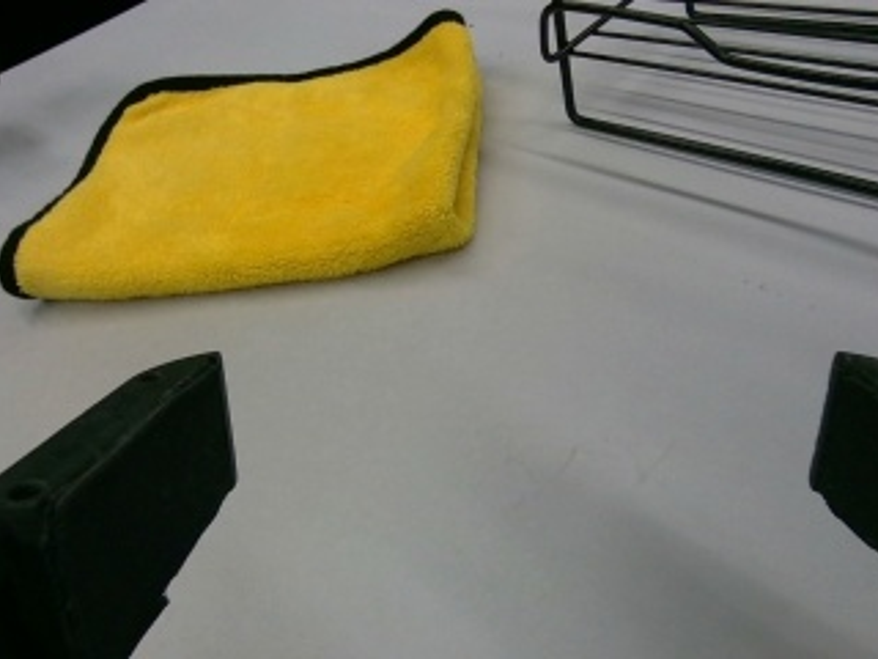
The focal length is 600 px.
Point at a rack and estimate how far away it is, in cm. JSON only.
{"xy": [860, 72], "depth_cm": 24.6}
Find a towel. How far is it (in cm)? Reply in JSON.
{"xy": [262, 179], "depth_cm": 26.0}
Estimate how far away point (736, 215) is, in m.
0.21
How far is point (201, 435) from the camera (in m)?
0.08
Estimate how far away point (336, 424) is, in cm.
18.4
